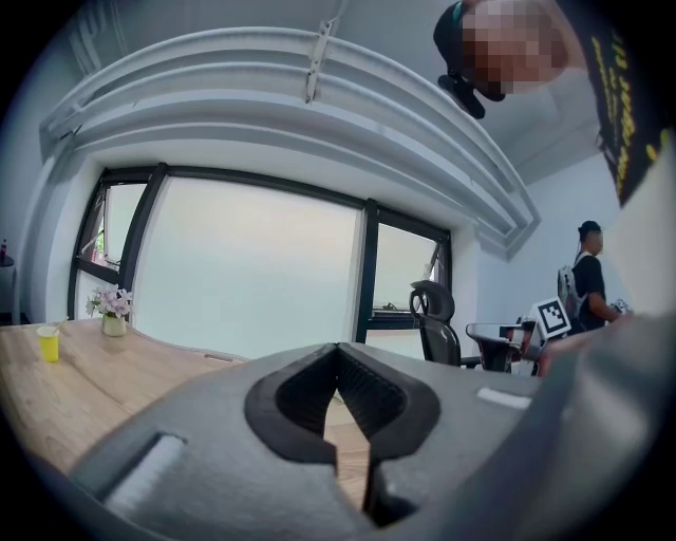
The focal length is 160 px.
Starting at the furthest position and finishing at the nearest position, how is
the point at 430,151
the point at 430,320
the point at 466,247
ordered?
1. the point at 466,247
2. the point at 430,151
3. the point at 430,320

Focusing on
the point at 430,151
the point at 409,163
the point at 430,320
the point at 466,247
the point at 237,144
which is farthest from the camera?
the point at 466,247

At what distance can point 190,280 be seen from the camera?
31.39 inches

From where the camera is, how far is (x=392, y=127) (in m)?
0.72

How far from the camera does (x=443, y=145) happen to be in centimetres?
74.2

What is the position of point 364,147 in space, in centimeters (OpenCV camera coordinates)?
(18.3, -81.1, 91.1)

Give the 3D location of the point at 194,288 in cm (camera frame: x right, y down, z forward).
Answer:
(-89.5, 13.0, 80.1)

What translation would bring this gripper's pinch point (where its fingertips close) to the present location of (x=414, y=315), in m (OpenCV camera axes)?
(0.329, 0.153, 0.534)

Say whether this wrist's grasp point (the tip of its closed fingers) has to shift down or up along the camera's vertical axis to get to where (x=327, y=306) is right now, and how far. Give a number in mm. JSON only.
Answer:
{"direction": "down", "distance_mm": 209}

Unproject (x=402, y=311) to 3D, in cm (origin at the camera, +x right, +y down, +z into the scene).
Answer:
(52.3, 34.3, 120.0)

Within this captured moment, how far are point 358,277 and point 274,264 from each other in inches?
22.44

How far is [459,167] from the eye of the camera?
2.848 feet

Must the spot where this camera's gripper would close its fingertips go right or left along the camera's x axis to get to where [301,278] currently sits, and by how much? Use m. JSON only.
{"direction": "left", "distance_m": 0.245}

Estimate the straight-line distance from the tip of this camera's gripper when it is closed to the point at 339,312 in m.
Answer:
1.01

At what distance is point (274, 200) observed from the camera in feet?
3.39

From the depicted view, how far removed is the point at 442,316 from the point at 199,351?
95.5 cm

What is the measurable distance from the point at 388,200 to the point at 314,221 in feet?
1.92

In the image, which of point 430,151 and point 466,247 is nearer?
point 430,151

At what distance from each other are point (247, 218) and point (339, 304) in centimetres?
86.4

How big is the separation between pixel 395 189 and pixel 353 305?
33.53 inches

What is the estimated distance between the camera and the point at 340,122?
0.75 meters

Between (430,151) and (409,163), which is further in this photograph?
(409,163)

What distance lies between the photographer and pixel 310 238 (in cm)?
108.3

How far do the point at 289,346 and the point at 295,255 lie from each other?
23.52 inches

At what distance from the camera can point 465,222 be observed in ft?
3.93

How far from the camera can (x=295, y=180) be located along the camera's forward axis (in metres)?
1.02

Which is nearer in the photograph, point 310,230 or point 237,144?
point 237,144
